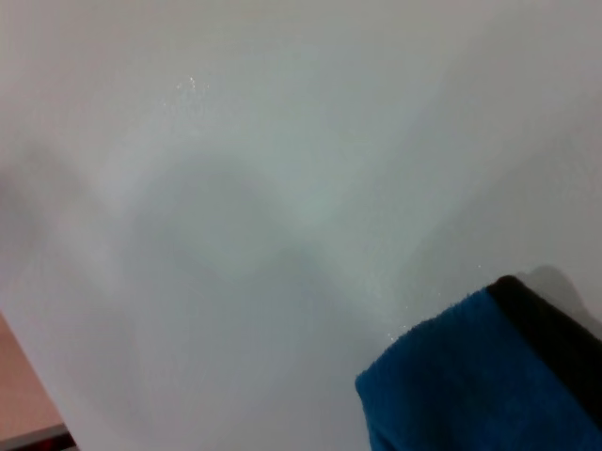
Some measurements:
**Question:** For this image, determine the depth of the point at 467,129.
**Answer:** Depth: 19.1 cm.

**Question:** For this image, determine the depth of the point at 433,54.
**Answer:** Depth: 19.7 cm.

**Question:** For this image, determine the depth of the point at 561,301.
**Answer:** Depth: 17.6 cm.

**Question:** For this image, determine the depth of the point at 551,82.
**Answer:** Depth: 18.2 cm.

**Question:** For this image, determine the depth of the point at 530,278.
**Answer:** Depth: 18.0 cm.

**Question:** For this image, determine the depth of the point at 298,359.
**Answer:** Depth: 21.0 cm.

